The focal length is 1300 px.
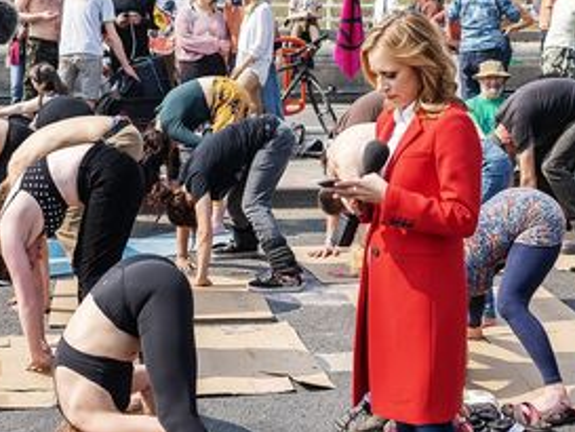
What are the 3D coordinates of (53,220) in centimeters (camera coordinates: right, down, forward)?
(-105, 2, 585)

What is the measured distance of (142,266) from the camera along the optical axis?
432 centimetres

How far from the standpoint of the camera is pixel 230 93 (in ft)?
27.3

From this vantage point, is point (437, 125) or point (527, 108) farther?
point (527, 108)

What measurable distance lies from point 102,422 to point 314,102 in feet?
35.2

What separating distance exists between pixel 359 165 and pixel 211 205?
380 centimetres

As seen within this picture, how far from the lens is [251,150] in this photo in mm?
7906

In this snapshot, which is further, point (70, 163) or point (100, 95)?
point (100, 95)

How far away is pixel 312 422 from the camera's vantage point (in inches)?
217

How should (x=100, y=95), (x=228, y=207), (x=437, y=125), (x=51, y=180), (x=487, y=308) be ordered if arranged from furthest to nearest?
(x=100, y=95)
(x=228, y=207)
(x=487, y=308)
(x=51, y=180)
(x=437, y=125)

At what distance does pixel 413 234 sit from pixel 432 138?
0.29 m

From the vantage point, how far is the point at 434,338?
3757 millimetres

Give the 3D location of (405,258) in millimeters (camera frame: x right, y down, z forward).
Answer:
(345, 123, 3777)

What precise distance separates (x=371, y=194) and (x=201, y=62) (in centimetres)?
804

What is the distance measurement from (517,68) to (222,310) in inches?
439

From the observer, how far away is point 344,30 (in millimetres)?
15226

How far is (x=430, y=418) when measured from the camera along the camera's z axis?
3766 mm

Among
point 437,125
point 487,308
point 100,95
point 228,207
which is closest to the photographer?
point 437,125

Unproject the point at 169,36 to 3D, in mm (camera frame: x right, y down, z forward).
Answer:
(-1342, -2032, 14988)

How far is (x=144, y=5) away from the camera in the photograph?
12.6 meters

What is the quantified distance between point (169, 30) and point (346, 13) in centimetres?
211

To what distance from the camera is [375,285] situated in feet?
12.7
